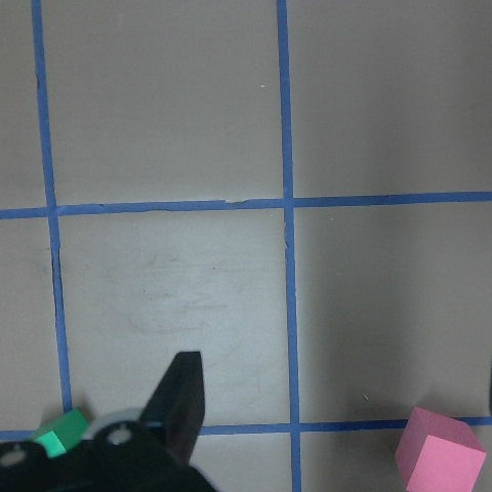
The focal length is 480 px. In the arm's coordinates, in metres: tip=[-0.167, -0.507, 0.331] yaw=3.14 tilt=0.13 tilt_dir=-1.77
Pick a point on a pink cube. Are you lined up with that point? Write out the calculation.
Pink cube: at (441, 455)
Going straight down, the gripper lands at: (322, 257)
Offset right in the picture ≈ 0.105 m
Offset up in the picture ≈ -0.180 m
Picture right, in the arm's axes = (cos(yaw), sin(yaw)) = (cos(3.14), sin(3.14)) = (-1.000, 0.002)
Picture up, in the arm's axes = (-sin(yaw), cos(yaw)) = (-0.002, -1.000)
Move = offset right · picture right + offset up · picture up = 0.105 · (-1.000, 0.002) + (-0.180) · (-0.002, -1.000) = (-0.105, 0.180) m
New position = tip + move = (-0.167, -0.507) + (-0.105, 0.180) = (-0.272, -0.327) m
Distance to move = √((-0.105)² + 0.180²) = 0.208 m
Lined up (within 0.02 m)? 0.208 ≥ 0.02, so no
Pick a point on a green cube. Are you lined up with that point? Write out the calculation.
Green cube: at (60, 435)
Going straight down, the gripper lands at: (322, 257)
Offset right in the picture ≈ -0.255 m
Offset up in the picture ≈ -0.162 m
Picture right, in the arm's axes = (cos(yaw), sin(yaw)) = (cos(3.14), sin(3.14)) = (-1.000, 0.002)
Picture up, in the arm's axes = (-sin(yaw), cos(yaw)) = (-0.002, -1.000)
Move = offset right · picture right + offset up · picture up = -0.255 · (-1.000, 0.002) + (-0.162) · (-0.002, -1.000) = (0.255, 0.161) m
New position = tip + move = (-0.167, -0.507) + (0.255, 0.161) = (0.088, -0.346) m
Distance to move = √(0.255² + 0.161²) = 0.302 m
Lined up (within 0.02 m)? 0.302 ≥ 0.02, so no
